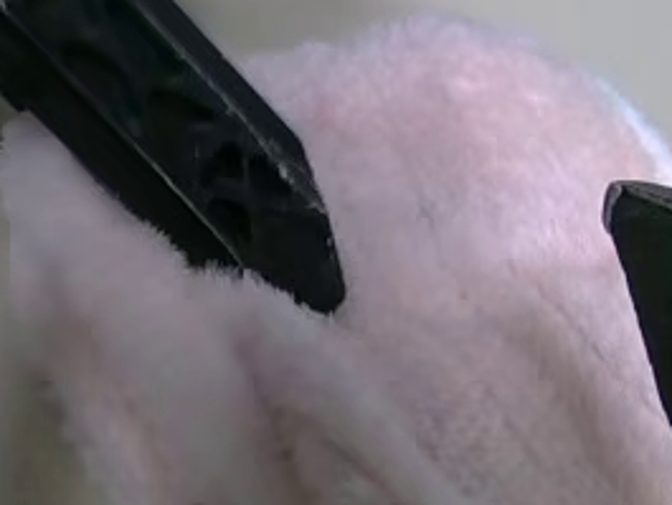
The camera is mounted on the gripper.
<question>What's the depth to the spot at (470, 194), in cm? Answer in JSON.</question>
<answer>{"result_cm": 16.8}</answer>
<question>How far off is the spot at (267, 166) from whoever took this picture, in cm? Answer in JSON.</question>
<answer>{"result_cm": 15.0}</answer>
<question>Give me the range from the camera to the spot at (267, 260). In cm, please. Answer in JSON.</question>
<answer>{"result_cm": 15.1}</answer>
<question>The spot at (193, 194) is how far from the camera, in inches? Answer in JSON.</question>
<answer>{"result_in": 5.8}</answer>
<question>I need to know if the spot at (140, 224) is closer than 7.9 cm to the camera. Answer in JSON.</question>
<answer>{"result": false}</answer>
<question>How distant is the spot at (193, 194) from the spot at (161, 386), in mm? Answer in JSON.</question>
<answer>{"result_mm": 29}</answer>
